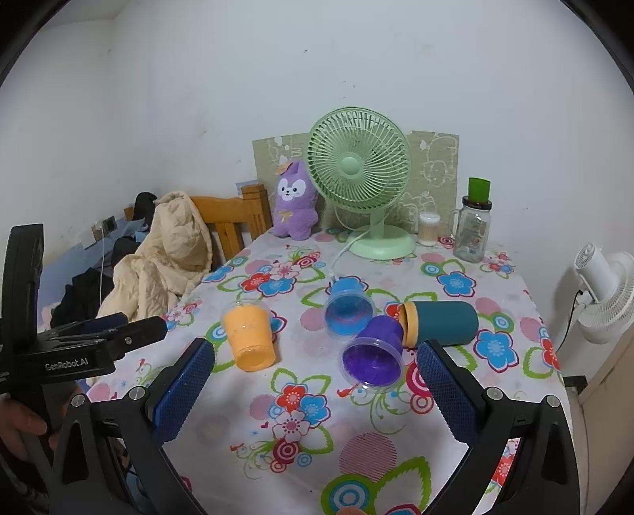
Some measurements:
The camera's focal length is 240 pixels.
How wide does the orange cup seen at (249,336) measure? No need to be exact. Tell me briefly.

Just about 6 centimeters.

